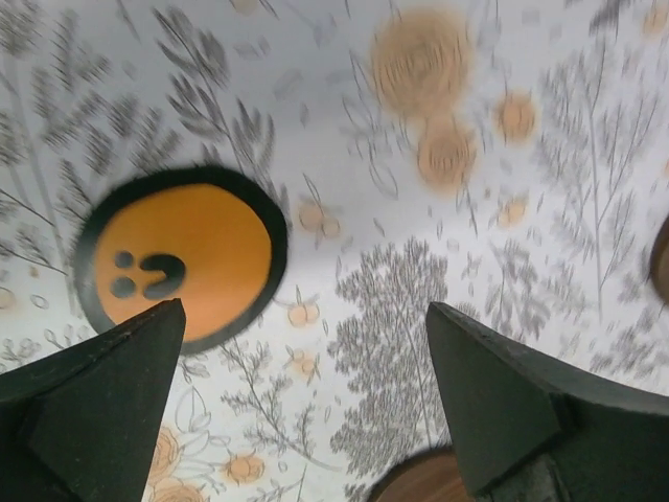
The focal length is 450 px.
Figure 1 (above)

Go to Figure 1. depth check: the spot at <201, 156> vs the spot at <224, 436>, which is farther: Between the spot at <201, 156> and the spot at <224, 436>, the greater distance from the camera belongs to the spot at <224, 436>.
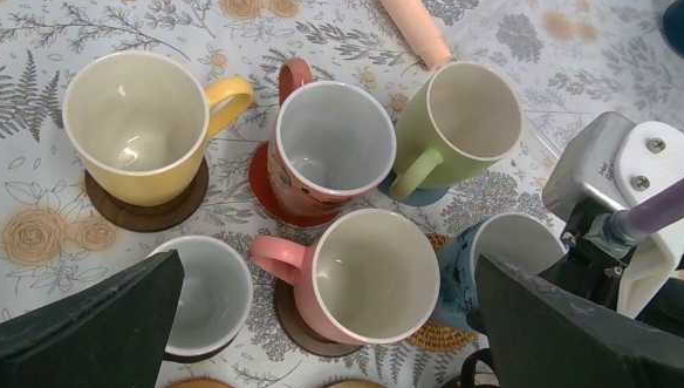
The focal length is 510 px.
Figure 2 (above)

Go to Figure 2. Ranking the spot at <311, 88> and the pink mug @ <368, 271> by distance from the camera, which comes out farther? Of the spot at <311, 88> and the pink mug @ <368, 271>, the one sitting further away is the pink mug @ <368, 271>.
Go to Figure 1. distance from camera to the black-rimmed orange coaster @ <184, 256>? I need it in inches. The image puts the black-rimmed orange coaster @ <184, 256> at a depth of 7.3 inches.
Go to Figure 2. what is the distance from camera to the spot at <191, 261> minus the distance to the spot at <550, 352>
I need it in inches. The spot at <191, 261> is farther from the camera than the spot at <550, 352> by 9.1 inches.
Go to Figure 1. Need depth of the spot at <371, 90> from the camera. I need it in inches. The distance between the lens and the spot at <371, 90> is 7.4 inches.
